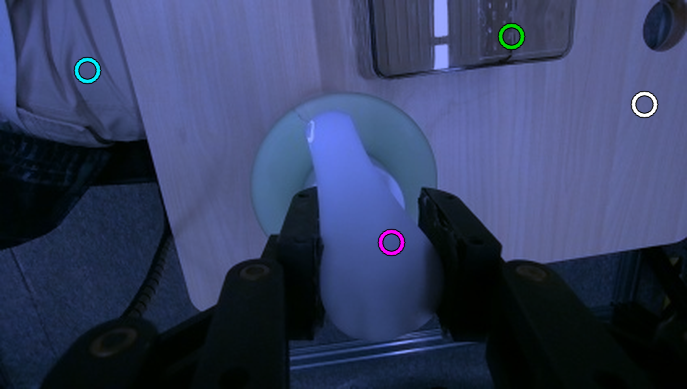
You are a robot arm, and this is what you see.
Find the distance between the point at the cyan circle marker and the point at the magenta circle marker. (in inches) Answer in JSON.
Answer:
{"answer_in": 14.9}
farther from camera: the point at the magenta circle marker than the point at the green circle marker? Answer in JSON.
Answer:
{"answer": false}
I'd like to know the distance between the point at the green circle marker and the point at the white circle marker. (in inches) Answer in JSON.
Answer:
{"answer_in": 6.8}
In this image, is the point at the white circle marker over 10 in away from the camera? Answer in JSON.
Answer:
{"answer": true}
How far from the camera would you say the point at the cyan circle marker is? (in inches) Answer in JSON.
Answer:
{"answer_in": 13.1}
